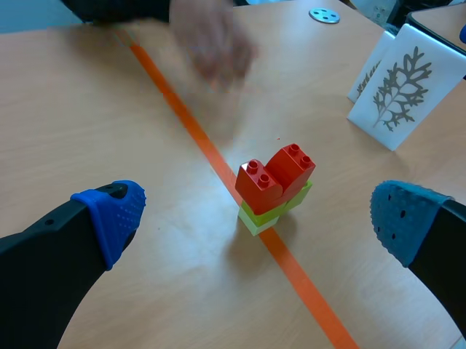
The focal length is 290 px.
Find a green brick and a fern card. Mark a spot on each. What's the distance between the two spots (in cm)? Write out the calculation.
Green brick: at (296, 200), depth: about 30.4 cm
Fern card: at (419, 69), depth: about 35.0 cm
Difference across the image: about 22.7 cm
Depth difference = 35.0 - 30.4 = 4.6 cm
Straight-line distance = sqrt(difference across the image^2 + depth difference^2) = sqrt(22.7^2 + 4.6^2) = 23.2 cm
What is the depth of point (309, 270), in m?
0.30
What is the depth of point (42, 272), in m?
0.07
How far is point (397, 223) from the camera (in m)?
0.10
